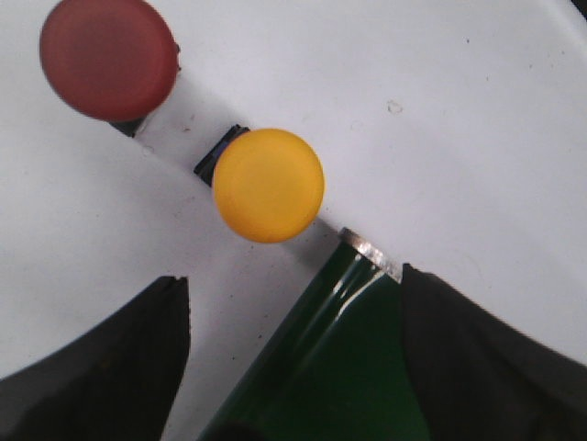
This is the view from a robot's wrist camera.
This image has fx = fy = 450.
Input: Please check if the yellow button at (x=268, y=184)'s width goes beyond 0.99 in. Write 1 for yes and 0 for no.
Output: 1
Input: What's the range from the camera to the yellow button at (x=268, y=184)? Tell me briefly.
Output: From where the picture was taken, the yellow button at (x=268, y=184) is about 15 cm away.
